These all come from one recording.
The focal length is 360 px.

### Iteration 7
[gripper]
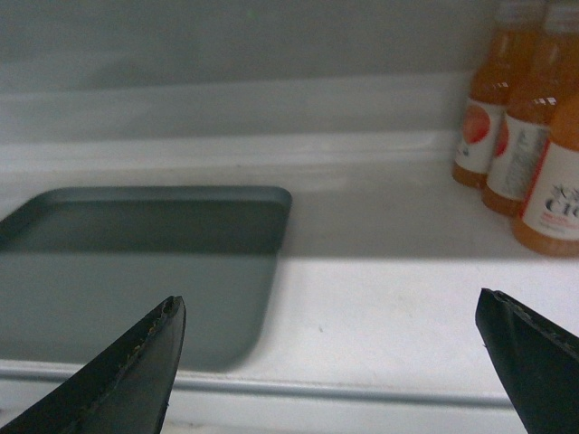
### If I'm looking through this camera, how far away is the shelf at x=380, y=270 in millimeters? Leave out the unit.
347


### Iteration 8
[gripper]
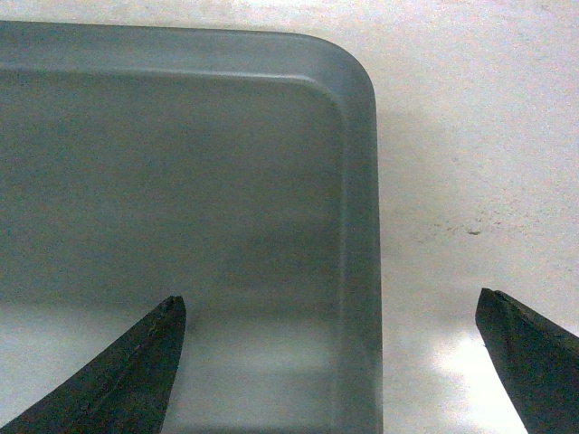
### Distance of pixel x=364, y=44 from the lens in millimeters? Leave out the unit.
170

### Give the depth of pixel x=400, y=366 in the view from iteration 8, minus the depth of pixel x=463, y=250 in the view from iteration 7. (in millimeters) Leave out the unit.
-263

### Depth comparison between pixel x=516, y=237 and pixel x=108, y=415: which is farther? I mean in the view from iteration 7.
pixel x=516, y=237


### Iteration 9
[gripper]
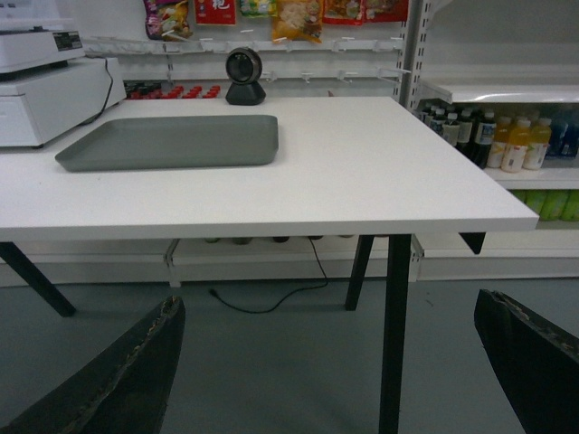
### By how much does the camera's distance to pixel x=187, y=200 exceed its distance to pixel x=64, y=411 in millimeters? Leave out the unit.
415

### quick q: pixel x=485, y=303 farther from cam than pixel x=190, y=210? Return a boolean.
false

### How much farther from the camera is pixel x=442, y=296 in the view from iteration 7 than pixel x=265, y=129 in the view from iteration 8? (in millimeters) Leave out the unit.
177


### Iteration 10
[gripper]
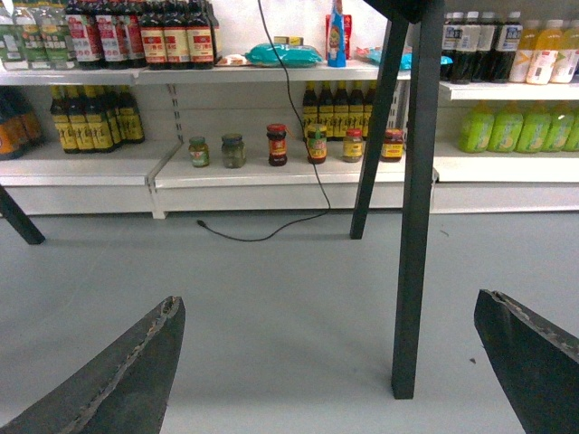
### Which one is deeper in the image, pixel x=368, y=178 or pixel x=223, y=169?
pixel x=223, y=169

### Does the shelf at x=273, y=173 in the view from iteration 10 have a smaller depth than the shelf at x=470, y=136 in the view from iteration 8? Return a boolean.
false

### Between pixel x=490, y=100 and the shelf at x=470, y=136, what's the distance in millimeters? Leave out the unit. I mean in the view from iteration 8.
23

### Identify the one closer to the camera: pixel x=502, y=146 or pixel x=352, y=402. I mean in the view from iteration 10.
pixel x=352, y=402

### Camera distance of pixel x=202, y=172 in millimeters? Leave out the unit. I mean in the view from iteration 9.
561

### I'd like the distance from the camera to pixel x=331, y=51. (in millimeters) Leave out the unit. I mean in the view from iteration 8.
146

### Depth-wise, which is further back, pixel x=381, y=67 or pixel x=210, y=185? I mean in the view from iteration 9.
pixel x=381, y=67

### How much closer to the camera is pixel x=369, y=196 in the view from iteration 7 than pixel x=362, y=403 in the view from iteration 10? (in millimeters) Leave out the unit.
231

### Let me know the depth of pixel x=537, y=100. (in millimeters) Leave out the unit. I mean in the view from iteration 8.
153

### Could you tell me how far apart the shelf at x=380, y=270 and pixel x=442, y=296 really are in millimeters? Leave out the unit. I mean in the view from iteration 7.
60

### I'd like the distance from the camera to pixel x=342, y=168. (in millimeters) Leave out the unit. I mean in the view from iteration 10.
1261

